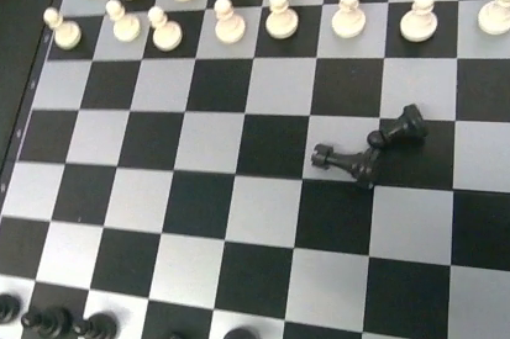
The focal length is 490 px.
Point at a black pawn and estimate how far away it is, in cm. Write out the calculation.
Pixel: (405, 128)
Edge pixels: (369, 144), (422, 118)
Span in pixels = sqrt((422 - 369)**2 + (144 - 118)**2) = 59 px
Real span ~ 2.3 cm
Distance = focal length * real span / span in pixels = 490 * 2.3 / 59 = 19.1 cm
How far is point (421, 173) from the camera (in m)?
0.207
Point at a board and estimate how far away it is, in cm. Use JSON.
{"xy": [161, 200], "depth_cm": 23.7}
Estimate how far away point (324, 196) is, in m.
0.216
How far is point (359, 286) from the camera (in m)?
0.200
